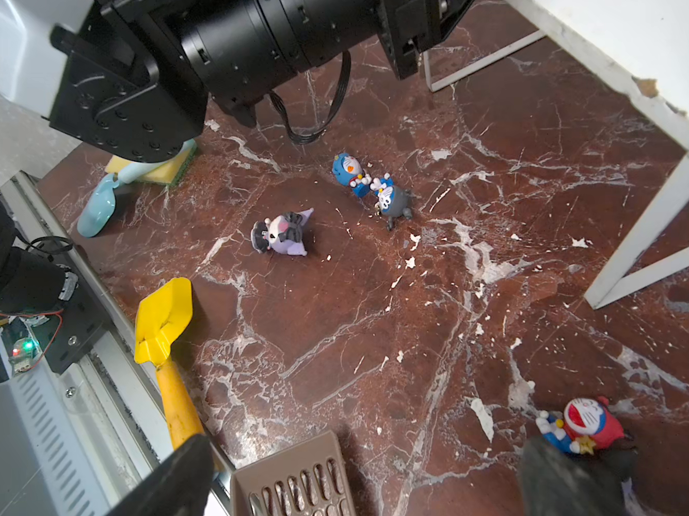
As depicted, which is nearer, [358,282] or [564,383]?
[564,383]

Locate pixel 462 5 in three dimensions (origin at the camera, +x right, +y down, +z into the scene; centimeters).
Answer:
(6.8, -13.5, 19.3)

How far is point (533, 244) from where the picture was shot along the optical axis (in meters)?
0.297

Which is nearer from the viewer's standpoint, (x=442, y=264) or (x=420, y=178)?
(x=442, y=264)

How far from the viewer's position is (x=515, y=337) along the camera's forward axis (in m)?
0.269

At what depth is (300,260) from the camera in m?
0.364

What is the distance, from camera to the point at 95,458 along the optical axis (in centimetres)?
33.2

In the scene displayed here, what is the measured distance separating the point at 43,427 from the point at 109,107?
1.094 feet

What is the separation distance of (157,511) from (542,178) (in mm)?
356

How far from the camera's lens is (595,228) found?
28.6cm

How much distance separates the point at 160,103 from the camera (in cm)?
20.0

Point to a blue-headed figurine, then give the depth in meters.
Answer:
[349, 168], 0.364 meters

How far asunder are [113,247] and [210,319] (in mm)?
197

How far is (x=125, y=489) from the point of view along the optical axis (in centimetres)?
31.0

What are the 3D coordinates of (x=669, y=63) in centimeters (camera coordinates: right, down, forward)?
(14.5, -8.2, 14.7)

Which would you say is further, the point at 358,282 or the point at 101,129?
the point at 358,282

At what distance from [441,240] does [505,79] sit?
20.9 centimetres

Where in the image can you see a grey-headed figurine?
(395, 201)

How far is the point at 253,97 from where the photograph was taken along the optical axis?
0.216m

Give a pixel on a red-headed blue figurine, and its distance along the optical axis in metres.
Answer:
(586, 423), 0.212 metres
